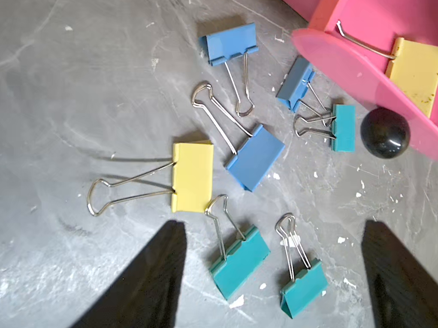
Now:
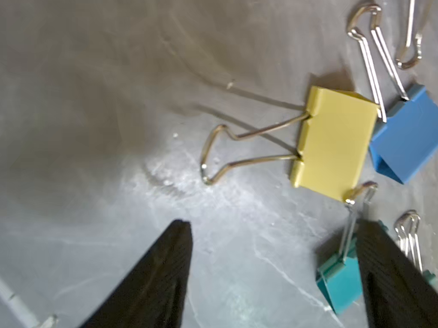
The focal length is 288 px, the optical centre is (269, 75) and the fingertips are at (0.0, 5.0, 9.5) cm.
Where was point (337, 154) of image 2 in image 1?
[196, 182]
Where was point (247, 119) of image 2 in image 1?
[129, 174]
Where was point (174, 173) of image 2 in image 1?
[82, 220]
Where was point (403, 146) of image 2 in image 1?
[250, 167]
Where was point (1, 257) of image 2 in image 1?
out of view
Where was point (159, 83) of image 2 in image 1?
[63, 165]
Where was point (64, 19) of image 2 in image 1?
out of view
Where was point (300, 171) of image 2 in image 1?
[174, 200]
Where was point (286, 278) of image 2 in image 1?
[187, 284]
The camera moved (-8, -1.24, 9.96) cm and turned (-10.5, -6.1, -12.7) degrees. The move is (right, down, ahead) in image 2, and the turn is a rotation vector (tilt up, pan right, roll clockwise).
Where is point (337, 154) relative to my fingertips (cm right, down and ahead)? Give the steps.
In image 1: (196, 182)
Lens distortion: small
Corrected for the turn = (196, 182) rotated by (10.5, 6.1, 12.7) degrees = (216, 110)
Disparity in x = 216 - 337 = -121 px
Pixels from centre = 216 - 269 = -53 px
Depth = (focal length * move right - pixels from centre * move ahead) / disparity = (288 * (-8) - (-53) * 9.96) / (-121) = (-2304 - (-527.88)) / (-121) = -1776.12 / (-121) = 14.7 cm
Right of the camera ≈ 3.5 cm
Down from the camera ≈ 3.8 cm
From the fingertips = (right, down, depth) - fingertips = (3.5, 3.8, 14.7) - (0.0, 5.0, 9.5) = (3.5, -1.2, 5.2) cm
Between the fingers? no
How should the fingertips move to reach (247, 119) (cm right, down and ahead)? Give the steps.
In image 1: (129, 174)
Lens distortion: small
Corrected for the turn = (129, 174) rotated by (10.5, 6.1, 12.7) degrees = (158, 88)
Disparity in x = 158 - 247 = -89 px
Pixels from centre = 158 - 269 = -111 px
Depth = (focal length * move right - pixels from centre * move ahead) / disparity = (288 * (-8) - (-111) * 9.96) / (-89) = (-2304 - (-1105.56)) / (-89) = -1198.44 / (-89) = 13.5 cm
Right of the camera = (x - centre x) * depth / focal length = (247 - 269) * 13.5 / 288 = -1.0 cm
Down from the camera = (y - centre y) * depth / focal length = (119 - 75) * 13.5 / 288 = 2.1 cm
From the fingertips = (right, down, depth) - fingertips = (-1.0, 2.1, 13.5) - (0.0, 5.0, 9.5) = (-1.0, -2.9, 4.0) cm
Between the fingers? no
